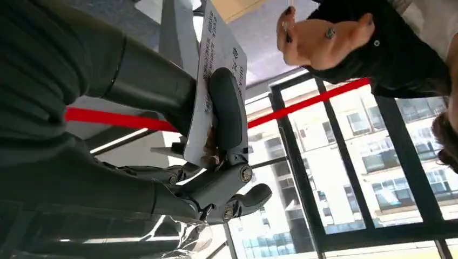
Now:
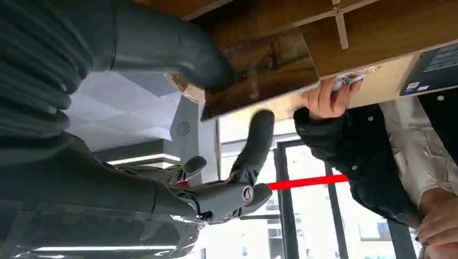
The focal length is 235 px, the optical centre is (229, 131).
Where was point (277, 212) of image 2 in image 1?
[284, 155]
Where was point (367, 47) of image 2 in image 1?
out of view
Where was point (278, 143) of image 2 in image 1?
[273, 88]
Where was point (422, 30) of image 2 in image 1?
out of view
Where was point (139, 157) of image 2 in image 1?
[137, 130]
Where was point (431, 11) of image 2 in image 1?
out of view
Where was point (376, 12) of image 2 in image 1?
out of view
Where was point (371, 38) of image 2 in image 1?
out of view
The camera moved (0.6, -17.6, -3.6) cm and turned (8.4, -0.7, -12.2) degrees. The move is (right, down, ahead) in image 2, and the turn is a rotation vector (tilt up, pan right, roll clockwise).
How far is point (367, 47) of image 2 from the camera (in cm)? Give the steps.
Same point in image 1: out of view, so can't triangulate
Depth by eye: about 13.1 cm
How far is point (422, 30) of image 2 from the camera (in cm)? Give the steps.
Same point in image 1: out of view, so can't triangulate
Depth by eye: about 12.1 cm
